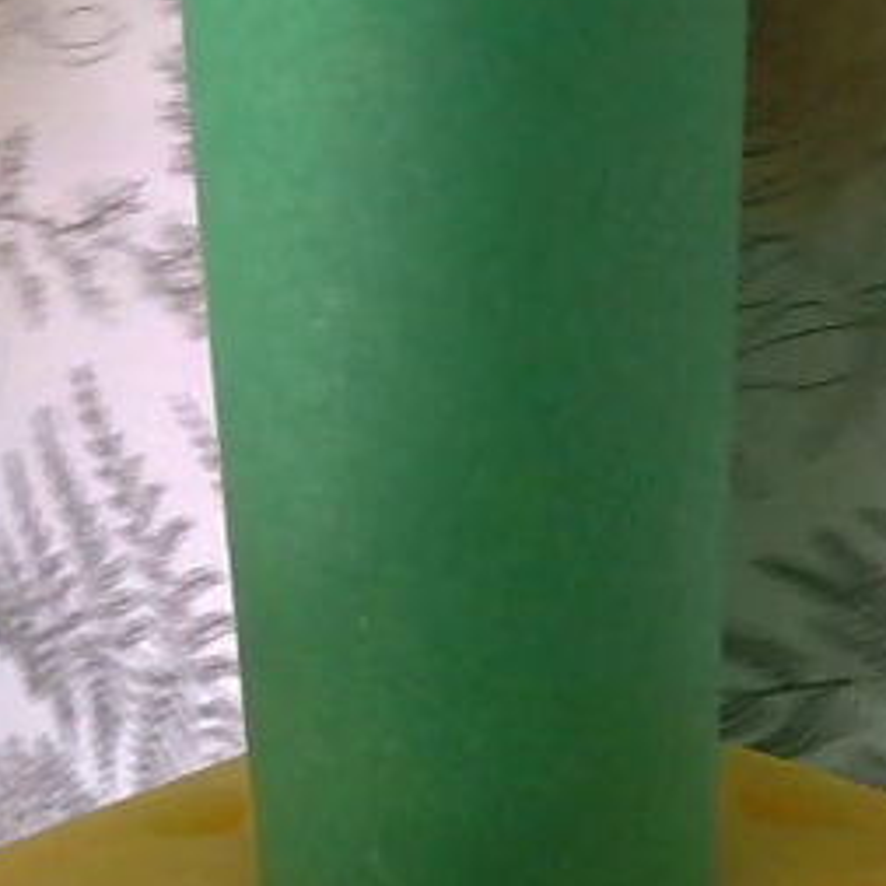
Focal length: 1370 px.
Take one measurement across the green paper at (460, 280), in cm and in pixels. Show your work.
Actual size: about 2.1 cm
Edge pixels: (211, 280), (733, 280)
Size in the image = 733 - 211 = 522 px
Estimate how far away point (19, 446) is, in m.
0.250
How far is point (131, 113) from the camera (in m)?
0.198
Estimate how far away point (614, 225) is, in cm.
5.0
